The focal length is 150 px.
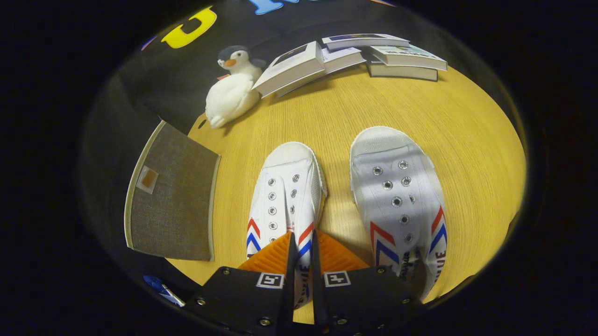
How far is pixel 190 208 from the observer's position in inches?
8.56

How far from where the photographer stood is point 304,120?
0.263 m

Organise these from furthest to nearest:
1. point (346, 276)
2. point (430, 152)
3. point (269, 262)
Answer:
point (430, 152) > point (269, 262) > point (346, 276)

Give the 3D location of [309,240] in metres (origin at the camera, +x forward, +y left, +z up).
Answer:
(0.129, -0.005, -0.070)

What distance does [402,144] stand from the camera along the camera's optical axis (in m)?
0.134

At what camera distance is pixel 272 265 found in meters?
0.086

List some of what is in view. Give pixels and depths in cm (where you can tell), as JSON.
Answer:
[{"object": "grey fabric storage box", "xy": [170, 196]}, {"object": "wooden table", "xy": [373, 107], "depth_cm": 21.2}, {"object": "plush penguin", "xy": [233, 86], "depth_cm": 29.4}]

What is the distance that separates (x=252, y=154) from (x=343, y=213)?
211 mm

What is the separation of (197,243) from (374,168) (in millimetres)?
310

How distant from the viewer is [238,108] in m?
0.323

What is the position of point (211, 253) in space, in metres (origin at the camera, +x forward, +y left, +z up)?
(0.222, 0.180, -0.179)

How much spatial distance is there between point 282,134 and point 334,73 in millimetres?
230

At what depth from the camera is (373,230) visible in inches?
4.53

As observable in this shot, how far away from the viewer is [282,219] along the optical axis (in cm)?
14.9

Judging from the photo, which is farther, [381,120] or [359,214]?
[381,120]

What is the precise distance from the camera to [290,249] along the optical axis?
11.0 cm

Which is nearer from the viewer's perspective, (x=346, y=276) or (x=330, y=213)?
(x=346, y=276)

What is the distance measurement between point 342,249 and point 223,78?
51.1cm
